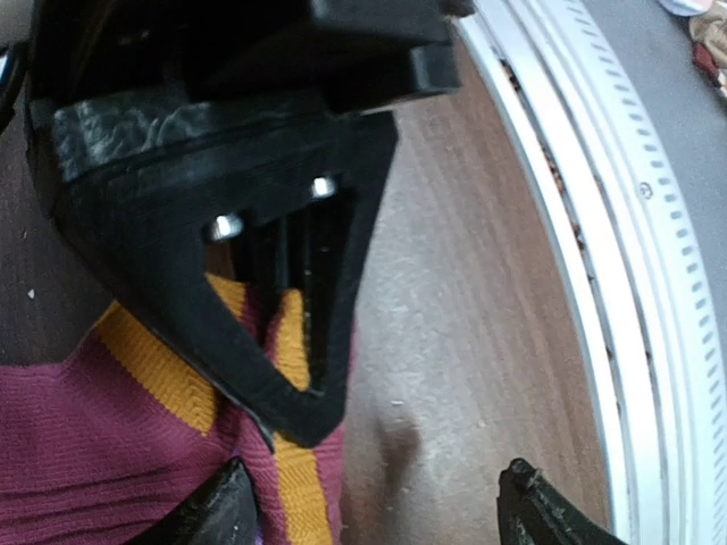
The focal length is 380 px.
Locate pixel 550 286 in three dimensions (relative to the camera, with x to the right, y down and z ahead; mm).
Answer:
(73, 1, 148)

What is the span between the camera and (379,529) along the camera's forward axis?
113 millimetres

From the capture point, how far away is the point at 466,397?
0.130m

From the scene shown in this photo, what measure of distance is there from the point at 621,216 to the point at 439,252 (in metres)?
0.111

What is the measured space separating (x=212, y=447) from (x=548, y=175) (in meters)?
0.172

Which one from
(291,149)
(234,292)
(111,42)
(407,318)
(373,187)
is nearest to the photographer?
(111,42)

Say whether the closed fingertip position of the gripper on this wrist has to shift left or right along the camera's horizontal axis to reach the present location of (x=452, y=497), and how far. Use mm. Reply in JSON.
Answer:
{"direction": "right", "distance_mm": 28}

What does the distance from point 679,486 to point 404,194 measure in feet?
0.742

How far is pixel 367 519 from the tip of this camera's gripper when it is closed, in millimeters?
34

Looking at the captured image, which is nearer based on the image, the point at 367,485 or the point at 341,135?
the point at 341,135

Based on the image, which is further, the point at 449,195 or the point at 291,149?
the point at 449,195

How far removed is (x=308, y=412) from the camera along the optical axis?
0.282 feet

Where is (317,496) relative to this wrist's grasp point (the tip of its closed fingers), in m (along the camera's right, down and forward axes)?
(-0.016, 0.002, -0.004)

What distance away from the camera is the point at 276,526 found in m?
0.082

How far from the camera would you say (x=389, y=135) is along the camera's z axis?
0.251 feet

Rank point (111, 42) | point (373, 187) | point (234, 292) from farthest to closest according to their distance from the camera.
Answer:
point (234, 292), point (373, 187), point (111, 42)

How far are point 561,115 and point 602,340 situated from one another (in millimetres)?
114

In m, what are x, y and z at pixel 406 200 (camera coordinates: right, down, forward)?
(0.012, -0.031, 0.137)

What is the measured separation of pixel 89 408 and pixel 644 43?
16.26 inches

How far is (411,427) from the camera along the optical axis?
123mm

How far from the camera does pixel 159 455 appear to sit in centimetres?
9.4

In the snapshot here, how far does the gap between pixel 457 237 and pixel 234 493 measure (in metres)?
0.112

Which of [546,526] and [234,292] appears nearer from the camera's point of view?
[546,526]

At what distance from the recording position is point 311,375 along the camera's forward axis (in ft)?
0.295

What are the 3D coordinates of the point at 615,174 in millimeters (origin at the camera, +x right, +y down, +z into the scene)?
(129, -59, 171)

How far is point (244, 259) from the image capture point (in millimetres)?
107

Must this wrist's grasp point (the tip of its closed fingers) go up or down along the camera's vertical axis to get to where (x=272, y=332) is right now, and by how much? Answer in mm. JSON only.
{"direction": "up", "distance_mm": 42}
